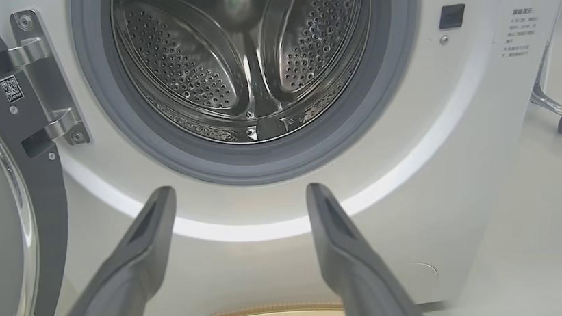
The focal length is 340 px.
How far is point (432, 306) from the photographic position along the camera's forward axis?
57.9 centimetres

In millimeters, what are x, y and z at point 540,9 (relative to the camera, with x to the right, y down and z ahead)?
(232, -134, 327)

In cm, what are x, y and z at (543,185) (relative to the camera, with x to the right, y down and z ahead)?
(58.3, 6.2, 82.0)

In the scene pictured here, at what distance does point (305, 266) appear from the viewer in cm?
46.1

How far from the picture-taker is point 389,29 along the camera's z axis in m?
0.33

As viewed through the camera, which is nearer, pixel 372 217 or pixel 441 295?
pixel 372 217

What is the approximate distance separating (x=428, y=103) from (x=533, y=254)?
1.540 ft

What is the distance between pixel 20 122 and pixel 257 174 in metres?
0.24

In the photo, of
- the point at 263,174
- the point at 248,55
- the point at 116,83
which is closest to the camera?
the point at 116,83

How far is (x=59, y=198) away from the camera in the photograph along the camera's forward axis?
0.986 ft

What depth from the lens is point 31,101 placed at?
27.7 cm

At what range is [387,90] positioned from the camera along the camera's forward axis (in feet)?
1.20

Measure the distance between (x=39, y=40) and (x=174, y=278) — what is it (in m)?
0.33

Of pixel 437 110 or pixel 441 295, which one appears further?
pixel 441 295

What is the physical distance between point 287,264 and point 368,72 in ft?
0.86

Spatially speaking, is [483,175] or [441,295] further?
[441,295]

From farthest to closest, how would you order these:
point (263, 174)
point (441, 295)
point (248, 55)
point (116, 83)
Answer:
point (248, 55) → point (441, 295) → point (263, 174) → point (116, 83)

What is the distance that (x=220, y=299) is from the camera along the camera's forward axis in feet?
1.56

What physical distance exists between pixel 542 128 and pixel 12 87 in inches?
48.25

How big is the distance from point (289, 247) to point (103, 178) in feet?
0.81

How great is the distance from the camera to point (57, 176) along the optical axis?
30.2 centimetres

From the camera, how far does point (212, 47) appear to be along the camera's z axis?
65.8 centimetres

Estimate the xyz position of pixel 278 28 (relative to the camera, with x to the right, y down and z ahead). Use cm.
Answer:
(-0.7, -24.3, 63.7)
